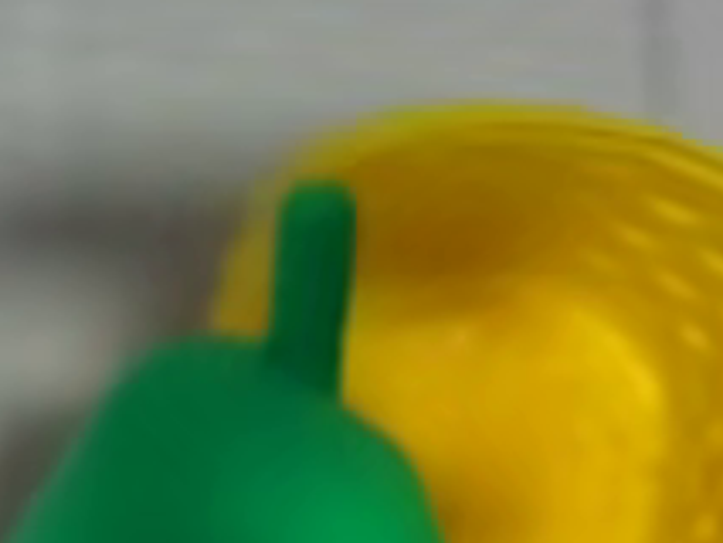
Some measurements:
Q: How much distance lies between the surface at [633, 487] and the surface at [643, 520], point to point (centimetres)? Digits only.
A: 1.1
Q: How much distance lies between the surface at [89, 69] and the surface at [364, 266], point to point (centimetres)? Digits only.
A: 10.6
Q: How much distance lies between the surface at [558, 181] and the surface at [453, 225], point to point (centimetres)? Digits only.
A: 3.6
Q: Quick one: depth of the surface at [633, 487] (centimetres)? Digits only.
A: 39.1
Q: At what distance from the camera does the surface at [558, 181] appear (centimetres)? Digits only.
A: 33.2
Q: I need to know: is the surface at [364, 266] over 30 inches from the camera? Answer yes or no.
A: no
